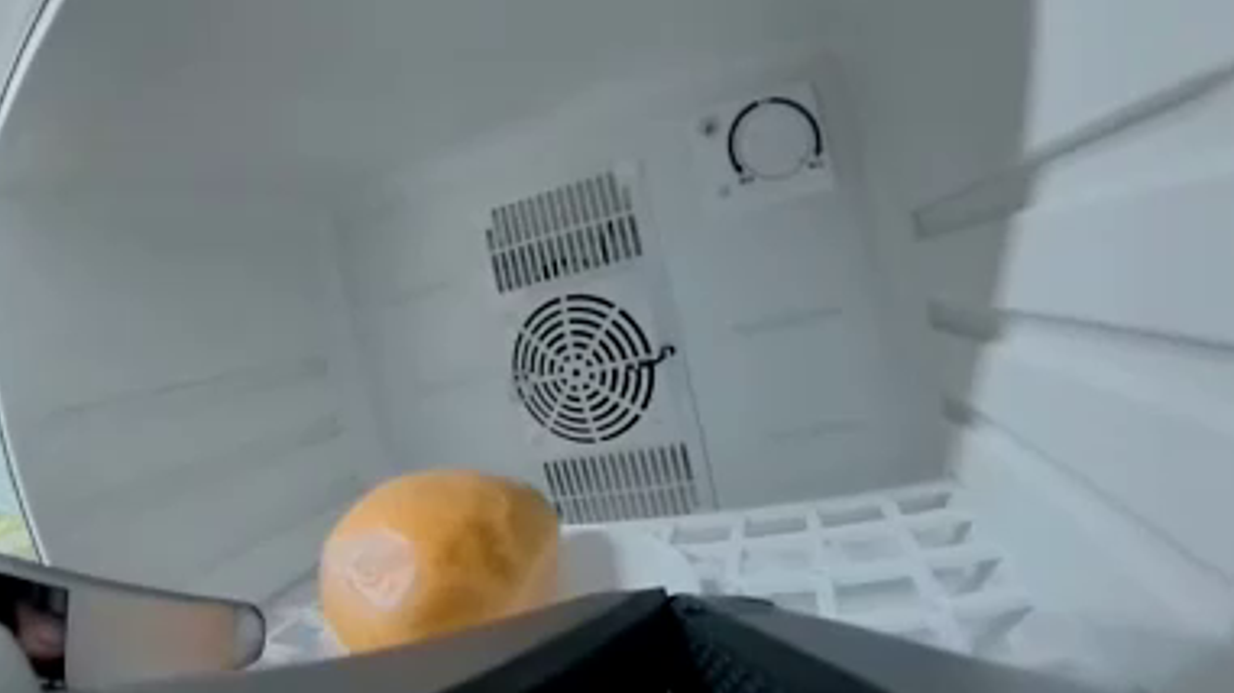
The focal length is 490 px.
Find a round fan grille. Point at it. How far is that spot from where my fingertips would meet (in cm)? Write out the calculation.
Where the fingertips would meet: pixel (632, 581), depth: about 10.7 cm
Round fan grille: pixel (584, 361), depth: about 24.8 cm
Forward = object depth - fingertip depth = 24.8 - 10.7 = 14.1 cm
Right of the fingertips: about -3.3 cm
Down from the fingertips: about -4.8 cm
Total distance = sqrt(forward^2 + right^2 + down^2) = sqrt(14.1^2 + (-3.3)^2 + (-4.8)^2) = 15.3 cm
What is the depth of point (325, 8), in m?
0.116
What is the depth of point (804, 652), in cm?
7.3
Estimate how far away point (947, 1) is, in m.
0.109
